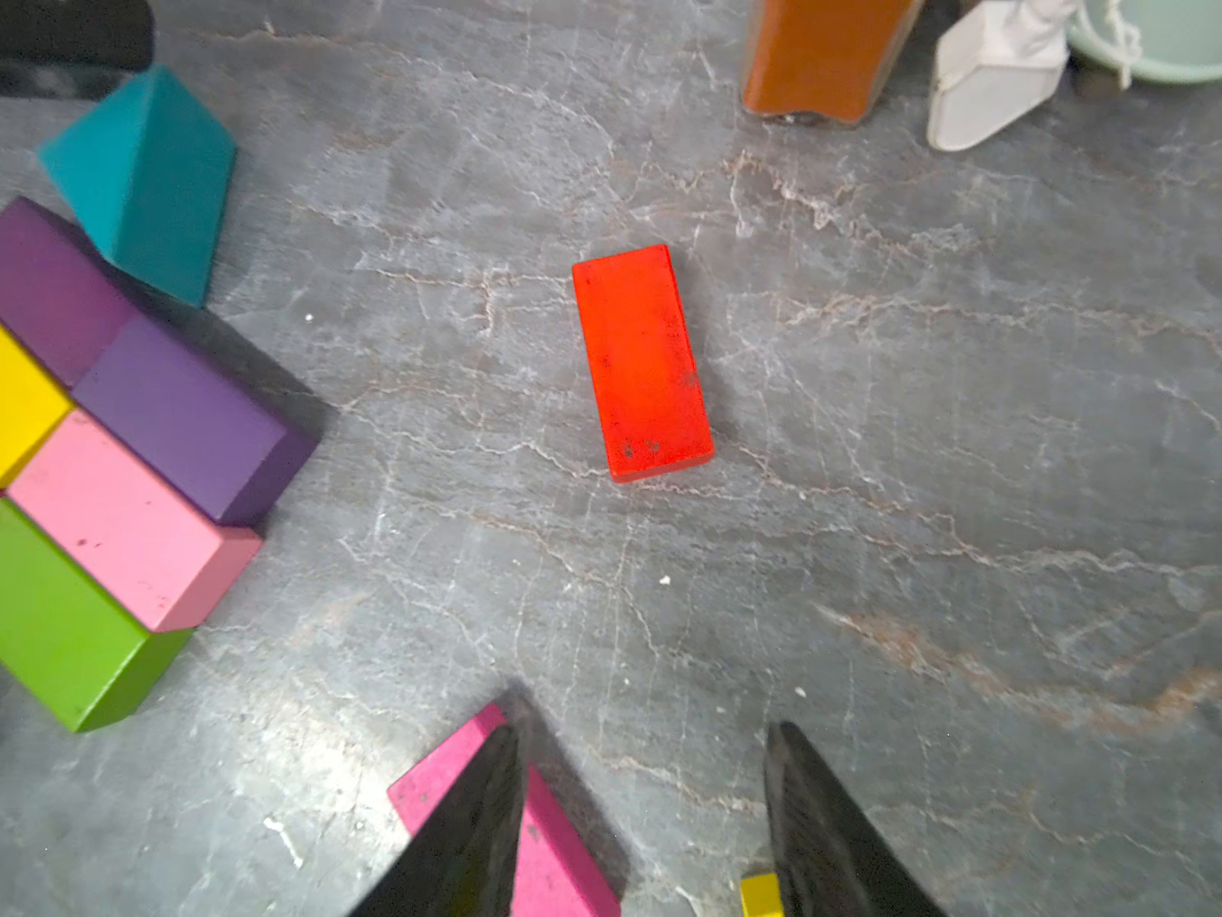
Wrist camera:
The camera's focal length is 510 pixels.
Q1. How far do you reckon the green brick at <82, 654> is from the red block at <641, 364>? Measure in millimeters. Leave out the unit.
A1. 165

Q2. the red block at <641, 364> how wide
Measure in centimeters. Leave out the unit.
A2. 2.9

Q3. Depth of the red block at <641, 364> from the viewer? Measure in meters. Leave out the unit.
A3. 0.145

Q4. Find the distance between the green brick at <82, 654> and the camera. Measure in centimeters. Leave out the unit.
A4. 13.6

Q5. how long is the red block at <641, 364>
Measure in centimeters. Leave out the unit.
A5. 6.1

